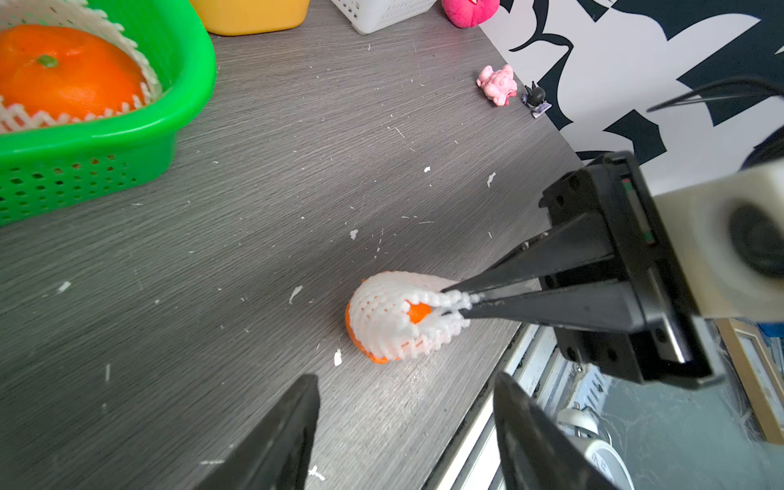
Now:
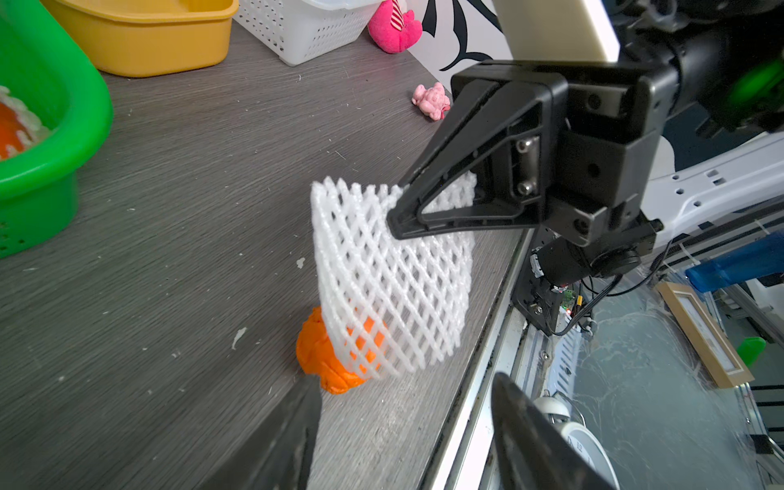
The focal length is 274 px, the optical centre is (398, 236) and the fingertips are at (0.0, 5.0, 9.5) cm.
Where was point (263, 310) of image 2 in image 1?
[317, 273]
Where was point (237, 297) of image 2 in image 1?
[296, 257]
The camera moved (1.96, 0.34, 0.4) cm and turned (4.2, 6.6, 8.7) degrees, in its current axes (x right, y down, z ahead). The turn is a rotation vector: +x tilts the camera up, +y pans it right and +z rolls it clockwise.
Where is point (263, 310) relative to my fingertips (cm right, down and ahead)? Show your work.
Match in image 1: (317, 273)
Lens distortion: small
Without the rotation = (317, 273) rotated by (-4.2, -6.6, -8.7) degrees = (289, 311)
Disparity in x = 289 − 263 = 26 px
Pixels from centre = 289 − 398 = -109 px
Depth = (focal length × move right − pixels from centre × move ahead) ÷ disparity = (274 × 1.96 − (-109) × 0.4) ÷ 26 = (537.04 − (-43.6)) ÷ 26 = 580.64 ÷ 26 = 22.3 cm
Right of the camera ≈ -11.1 cm
Down from the camera ≈ 5.7 cm
From the fingertips = (right, down, depth) − fingertips = (-11.1, 5.7, 22.3) − (0.0, 5.0, 9.5) = (-11.1, 0.7, 12.8) cm
Between the fingers? no
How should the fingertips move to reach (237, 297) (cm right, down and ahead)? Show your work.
Match in image 1: (296, 257)
Lens distortion: small
Without the rotation = (296, 257) rotated by (-4.2, -6.6, -8.7) degrees = (263, 298)
Disparity in x = 263 − 237 = 26 px
Pixels from centre = 263 − 398 = -135 px
Depth = (focal length × move right − pixels from centre × move ahead) ÷ disparity = (274 × 1.96 − (-135) × 0.4) ÷ 26 = (537.04 − (-54)) ÷ 26 = 591.04 ÷ 26 = 22.7 cm
Right of the camera ≈ -13.5 cm
Down from the camera ≈ 4.8 cm
From the fingertips = (right, down, depth) − fingertips = (-13.5, 4.8, 22.7) − (0.0, 5.0, 9.5) = (-13.5, -0.2, 13.2) cm
Between the fingers? no
